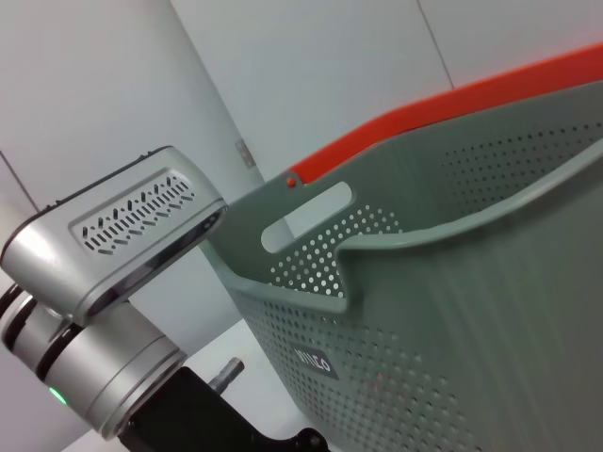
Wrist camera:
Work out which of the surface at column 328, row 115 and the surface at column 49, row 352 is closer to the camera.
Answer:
The surface at column 49, row 352.
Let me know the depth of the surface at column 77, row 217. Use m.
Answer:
0.247 metres.
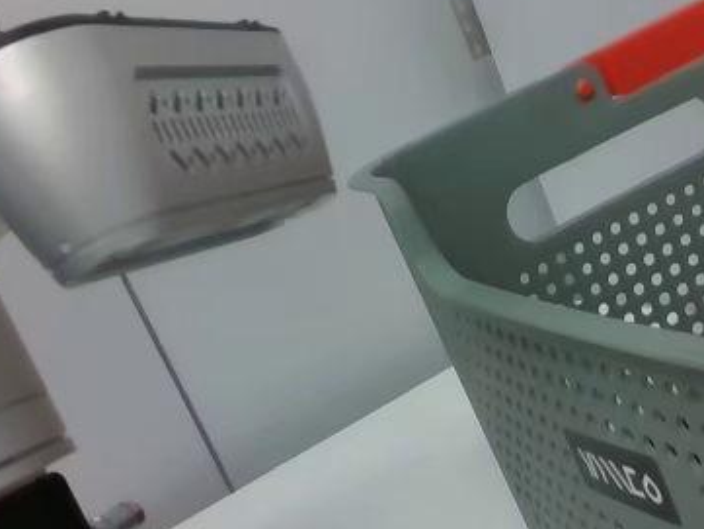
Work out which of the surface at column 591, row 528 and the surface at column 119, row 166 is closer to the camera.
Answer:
The surface at column 119, row 166.
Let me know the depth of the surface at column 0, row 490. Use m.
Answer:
0.302 metres.
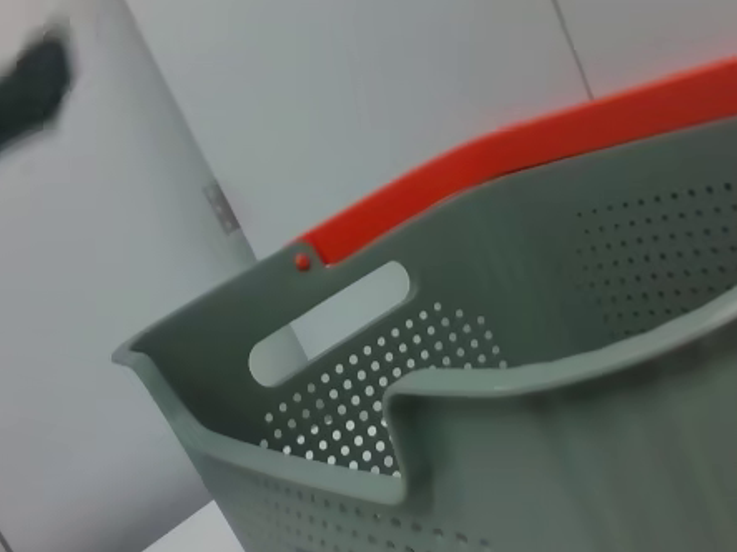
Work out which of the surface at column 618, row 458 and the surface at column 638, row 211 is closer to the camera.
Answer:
The surface at column 618, row 458.
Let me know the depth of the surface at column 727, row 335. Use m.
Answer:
0.202 metres.
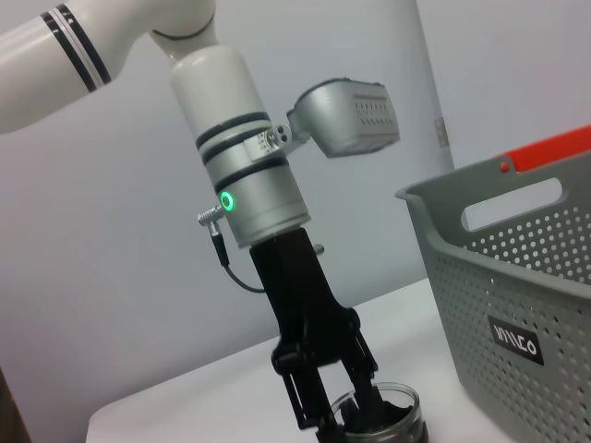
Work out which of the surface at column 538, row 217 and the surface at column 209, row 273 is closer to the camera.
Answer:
The surface at column 538, row 217.
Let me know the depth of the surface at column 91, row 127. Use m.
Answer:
0.751 metres.
